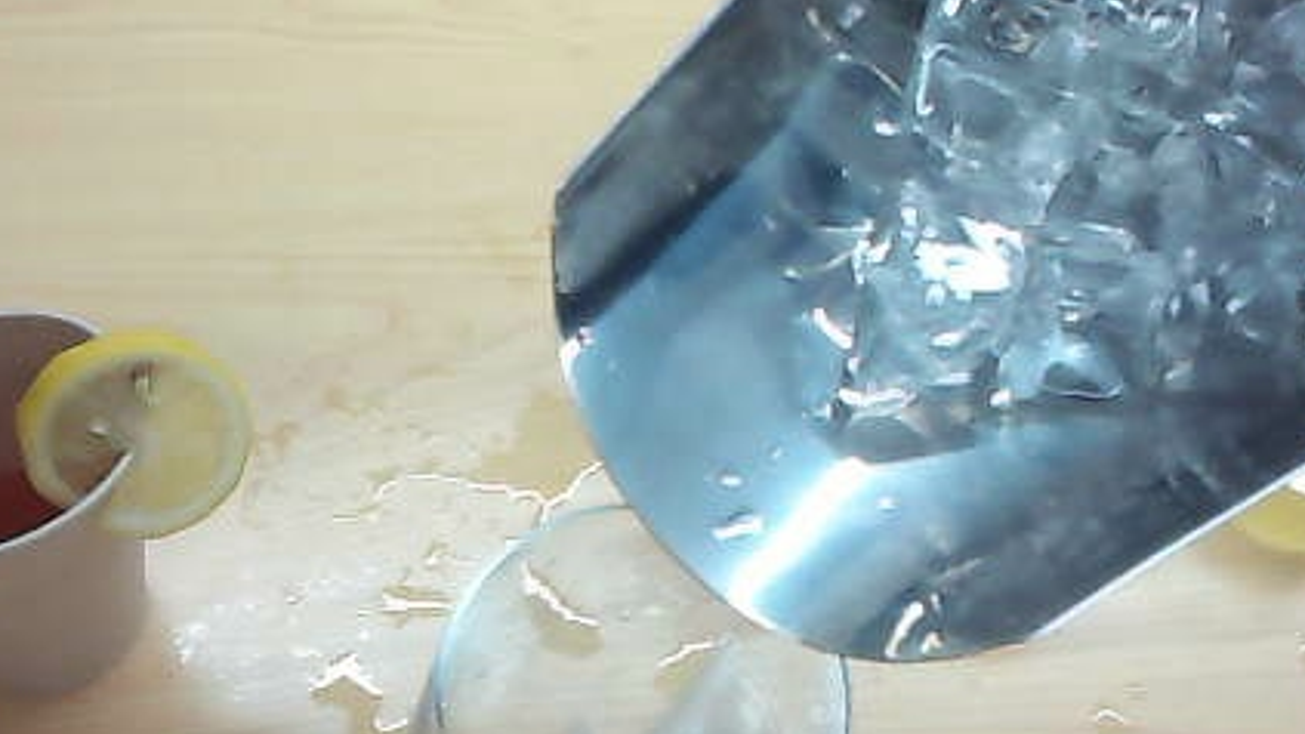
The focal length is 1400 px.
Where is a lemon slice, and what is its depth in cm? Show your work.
Pixel: (143, 396)
Edge pixels: (36, 381), (240, 477)
Size in the image = √((240 - 36)² + (477 - 381)²) = 225 px
Physical size ≈ 5.3 cm
Distance from the camera = focal length × physical size / size in the image = 1400 × 5.3 / 225 = 33.0 cm
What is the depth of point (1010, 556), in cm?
19.3
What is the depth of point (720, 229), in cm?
20.9
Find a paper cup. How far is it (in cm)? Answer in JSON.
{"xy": [35, 612], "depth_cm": 35.0}
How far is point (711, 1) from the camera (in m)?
0.661
